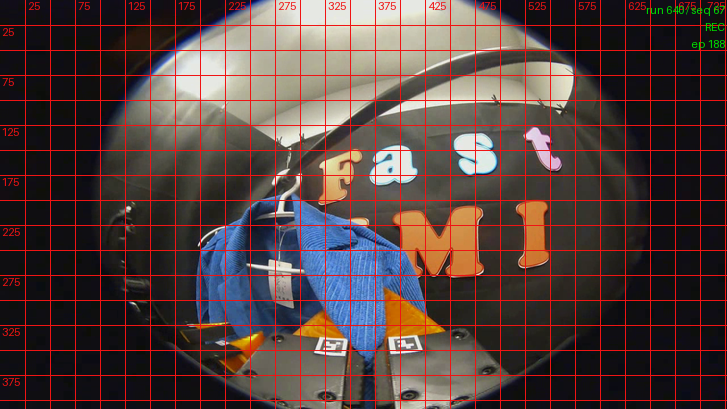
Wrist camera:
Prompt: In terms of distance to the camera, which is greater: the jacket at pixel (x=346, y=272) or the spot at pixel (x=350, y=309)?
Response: The jacket at pixel (x=346, y=272)

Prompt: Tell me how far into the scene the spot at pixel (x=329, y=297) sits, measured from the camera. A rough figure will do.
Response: Around 10 cm

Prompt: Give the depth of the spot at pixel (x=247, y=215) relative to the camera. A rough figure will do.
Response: Around 27 cm

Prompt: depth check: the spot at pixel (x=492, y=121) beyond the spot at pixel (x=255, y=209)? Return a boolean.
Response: True

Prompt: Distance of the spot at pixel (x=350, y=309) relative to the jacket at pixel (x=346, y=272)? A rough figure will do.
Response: Around 4 cm

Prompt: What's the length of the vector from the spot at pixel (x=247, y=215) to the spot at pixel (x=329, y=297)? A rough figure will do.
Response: Around 25 cm

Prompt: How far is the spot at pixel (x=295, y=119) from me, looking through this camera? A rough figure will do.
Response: Around 172 cm

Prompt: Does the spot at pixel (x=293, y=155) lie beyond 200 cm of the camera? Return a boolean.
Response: False

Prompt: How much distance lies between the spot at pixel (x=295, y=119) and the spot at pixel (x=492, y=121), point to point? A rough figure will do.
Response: Around 191 cm

